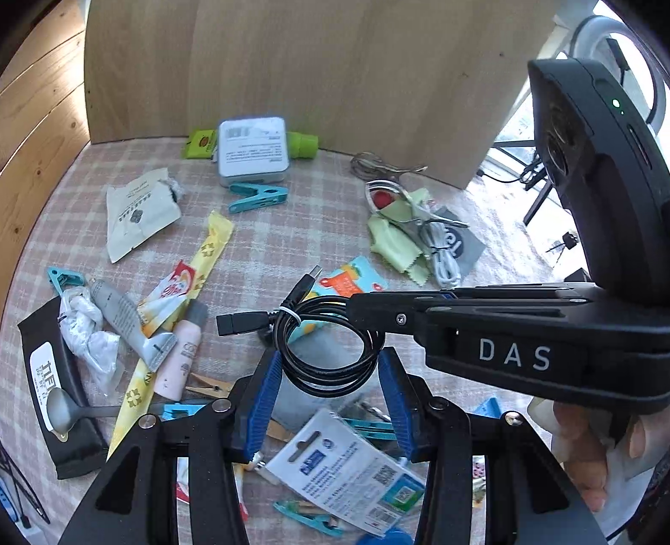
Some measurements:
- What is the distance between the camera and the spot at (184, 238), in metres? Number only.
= 0.194
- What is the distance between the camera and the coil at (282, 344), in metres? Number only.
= 0.122
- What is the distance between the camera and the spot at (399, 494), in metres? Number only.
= 0.126
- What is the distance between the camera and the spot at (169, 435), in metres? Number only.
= 0.057
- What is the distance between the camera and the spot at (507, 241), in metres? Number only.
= 0.314
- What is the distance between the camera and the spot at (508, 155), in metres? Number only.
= 0.428
